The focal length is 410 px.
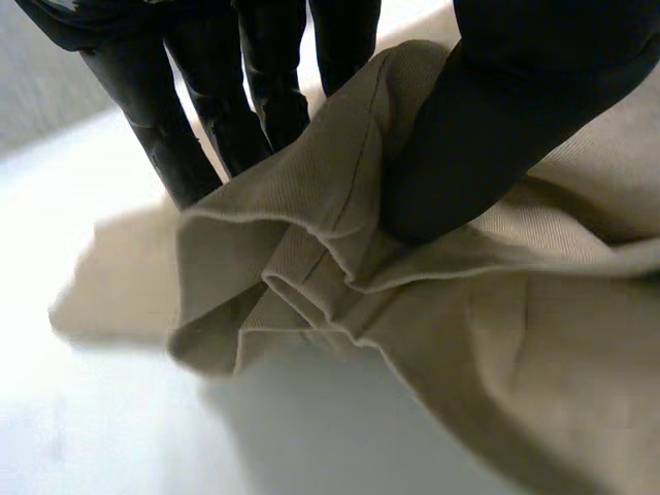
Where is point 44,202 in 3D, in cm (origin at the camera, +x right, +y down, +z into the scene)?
(-32.5, -5.5, 45.5)

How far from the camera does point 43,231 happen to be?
0.42 meters

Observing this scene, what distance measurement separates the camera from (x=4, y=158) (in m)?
0.58

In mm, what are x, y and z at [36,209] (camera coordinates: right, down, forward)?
(-329, -46, 449)

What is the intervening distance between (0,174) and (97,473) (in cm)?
43.1

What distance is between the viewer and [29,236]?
16.61 inches

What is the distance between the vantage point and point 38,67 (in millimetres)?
558

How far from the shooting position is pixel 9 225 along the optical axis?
1.434 feet

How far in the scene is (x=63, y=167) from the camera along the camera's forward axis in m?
0.49

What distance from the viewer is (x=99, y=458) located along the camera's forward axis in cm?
27.4

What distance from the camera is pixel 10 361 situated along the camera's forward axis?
32.9cm

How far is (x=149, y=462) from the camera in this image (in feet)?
0.88

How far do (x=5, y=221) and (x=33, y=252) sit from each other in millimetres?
78

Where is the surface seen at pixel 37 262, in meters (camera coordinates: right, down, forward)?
(-0.290, 0.011, 0.396)
